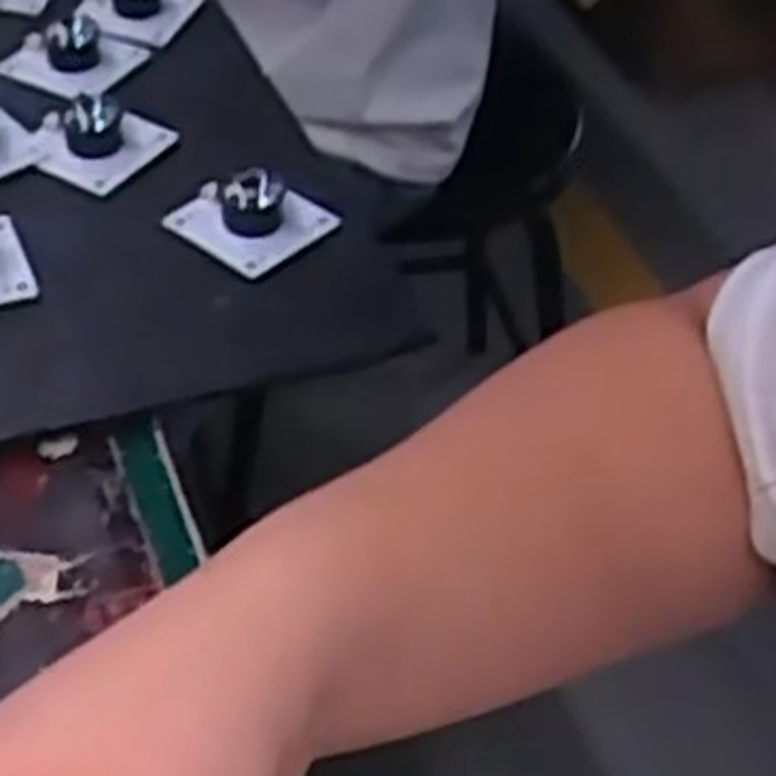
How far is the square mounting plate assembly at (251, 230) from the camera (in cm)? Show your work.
Opposite edges: (161, 223), (341, 220)
Physical size ≈ 6.0 cm
Apparent size = sqrt((341 - 161)^2 + (223 - 220)^2) = 180 px
Focal length ≈ 1410 px
Distance = focal length * physical size / apparent size = 1410 * 6.0 / 180 = 47.0 cm
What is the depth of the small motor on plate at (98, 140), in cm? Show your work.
Opposite edges: (45, 116), (143, 169)
Physical size ≈ 4.0 cm
Apparent size = sqrt((143 - 45)^2 + (169 - 116)^2) = 111 px
Distance = focal length * physical size / apparent size = 1410 * 4.0 / 111 = 50.8 cm
